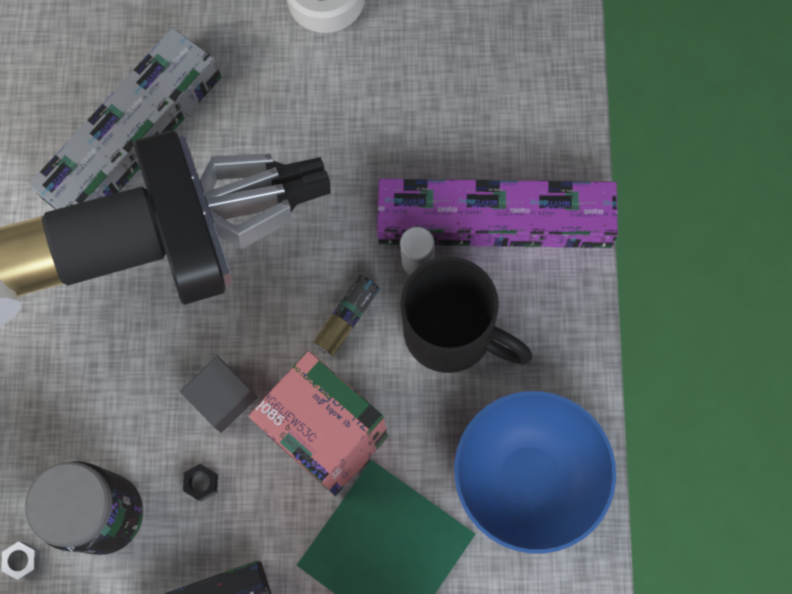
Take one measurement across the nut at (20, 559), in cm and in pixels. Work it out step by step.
Real size ≈ 2.9 cm
Edges: (20, 542), (20, 579)
Apparent size = 579 − 542 = 37 px
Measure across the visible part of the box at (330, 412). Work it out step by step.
Real size ≈ 6.6 cm
Edges: (291, 457), (352, 388)
Apparent size = √((352 − 291)² + (457 − 388)²) = 92 px
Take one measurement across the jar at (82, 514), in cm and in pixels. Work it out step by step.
Real size ≈ 6.6 cm
Edges: (78, 552), (89, 464)
Apparent size = √((89 − 78)² + (552 − 464)²) = 89 px
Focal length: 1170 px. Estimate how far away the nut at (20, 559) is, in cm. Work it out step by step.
Distance from the camera = focal length × real size / apparent size = 1170 × 2.9 / 37 = 91.7 cm
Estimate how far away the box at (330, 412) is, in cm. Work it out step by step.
Distance from the camera = focal length × real size / apparent size = 1170 × 6.6 / 92 = 83.9 cm
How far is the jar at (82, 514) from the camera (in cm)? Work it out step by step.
Distance from the camera = focal length × real size / apparent size = 1170 × 6.6 / 89 = 86.8 cm
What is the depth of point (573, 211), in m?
0.964
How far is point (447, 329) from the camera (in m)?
0.977
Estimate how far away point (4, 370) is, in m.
0.984
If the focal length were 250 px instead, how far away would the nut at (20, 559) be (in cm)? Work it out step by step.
Distance from the camera = focal length × real size / apparent size = 250 × 2.9 / 37 = 19.6 cm
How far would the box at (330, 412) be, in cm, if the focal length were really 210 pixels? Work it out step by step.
Distance from the camera = focal length × real size / apparent size = 210 × 6.6 / 92 = 15.1 cm
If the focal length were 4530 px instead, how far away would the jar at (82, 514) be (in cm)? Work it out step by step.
Distance from the camera = focal length × real size / apparent size = 4530 × 6.6 / 89 = 335.9 cm
